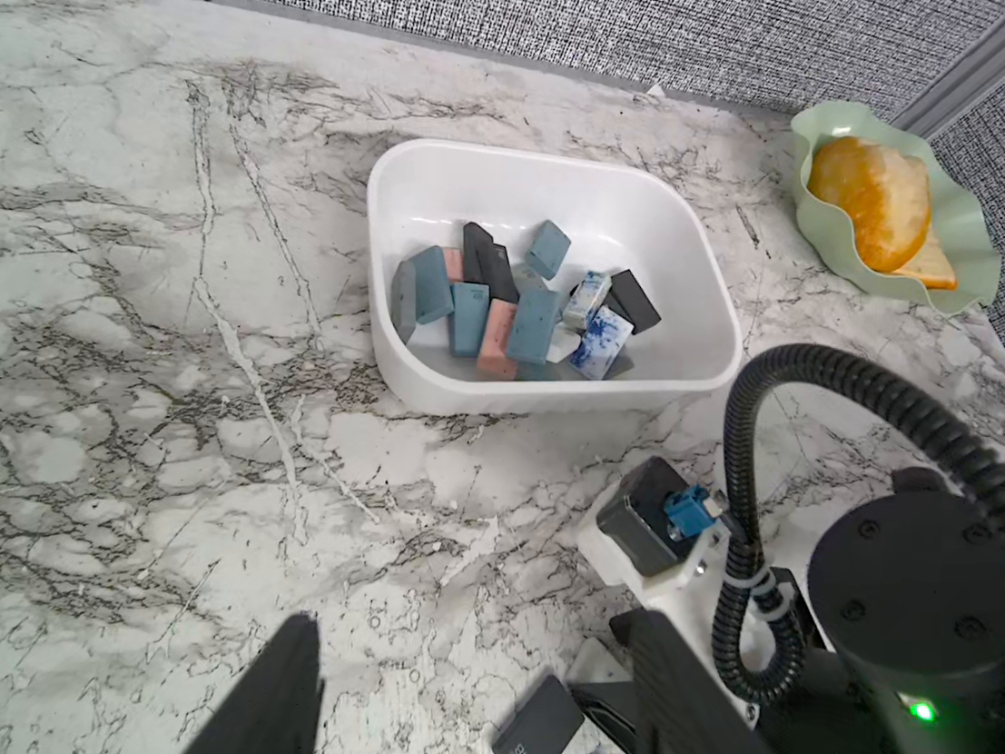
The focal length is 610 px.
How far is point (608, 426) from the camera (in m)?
0.402
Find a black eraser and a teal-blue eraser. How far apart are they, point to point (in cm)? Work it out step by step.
Black eraser: pixel (534, 740), depth ≈ 29.6 cm
Teal-blue eraser: pixel (431, 263), depth ≈ 38.7 cm
Gap in the image plane ≈ 22.7 cm
Depth gap = 38.7 - 29.6 = 9.1 cm
Straight-line distance = √(gap in the image plane² + depth gap²) = √(22.7² + 9.1²) = 24.5 cm
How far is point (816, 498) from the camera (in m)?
0.432
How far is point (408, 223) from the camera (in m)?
0.417
